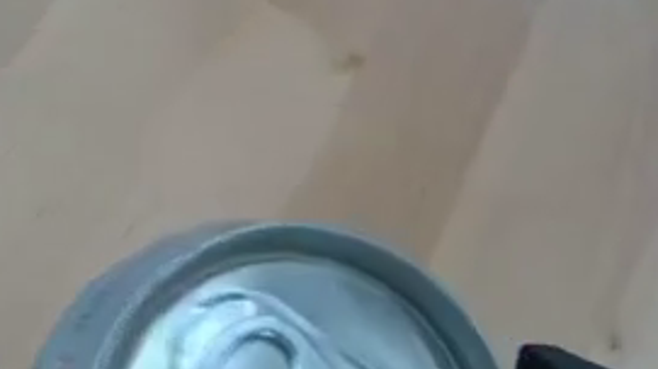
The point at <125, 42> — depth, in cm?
Approx. 24 cm
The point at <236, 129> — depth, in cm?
Approx. 24 cm
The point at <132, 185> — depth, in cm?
Approx. 22 cm
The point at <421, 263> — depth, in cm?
Approx. 25 cm
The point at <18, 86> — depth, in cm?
Approx. 22 cm
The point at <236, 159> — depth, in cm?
Approx. 24 cm
